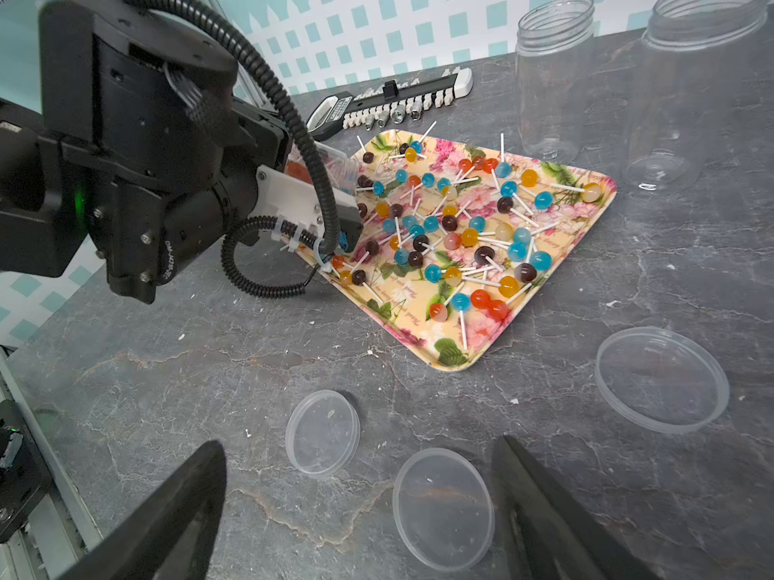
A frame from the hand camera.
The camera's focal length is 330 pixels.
tool tip to the lid located at (660, 379), distance please
A. 19.4cm
B. 42.4cm
C. 28.7cm
Answer: A. 19.4cm
pointing line of jaws within 3.5cm of the flowered tray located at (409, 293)
A. Yes
B. No
Answer: B. No
Compute the distance along the gripper's forward axis from the finger tips to the jar located at (696, 41).
A. 17.5cm
B. 34.3cm
Answer: A. 17.5cm
Could you work out how far sideways the hand has to go to line up with the jar located at (696, 41)?
A. right by 20.5cm
B. left by 20.5cm
Answer: A. right by 20.5cm
how far till the fingertips are even with the flowered tray
A. 19.2cm
B. 30.2cm
Answer: A. 19.2cm
